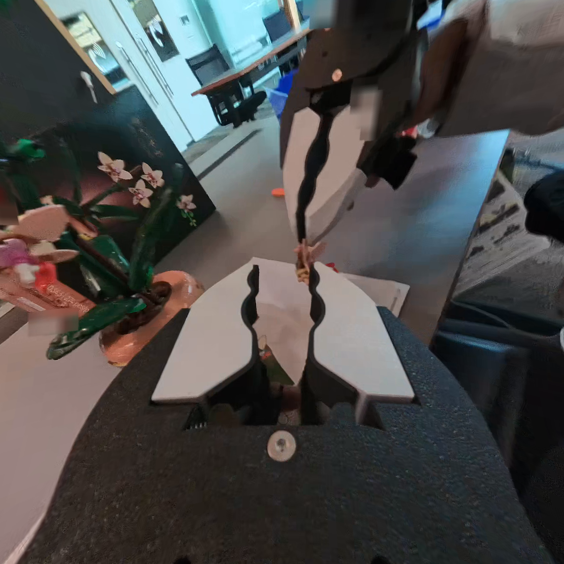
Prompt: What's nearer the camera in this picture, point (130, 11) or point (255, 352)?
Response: point (255, 352)

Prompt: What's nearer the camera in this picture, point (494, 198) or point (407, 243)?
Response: point (407, 243)

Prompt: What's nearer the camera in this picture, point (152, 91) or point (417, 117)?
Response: point (417, 117)

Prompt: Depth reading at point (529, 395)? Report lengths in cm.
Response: 19.0

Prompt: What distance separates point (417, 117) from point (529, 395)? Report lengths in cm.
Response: 23.6

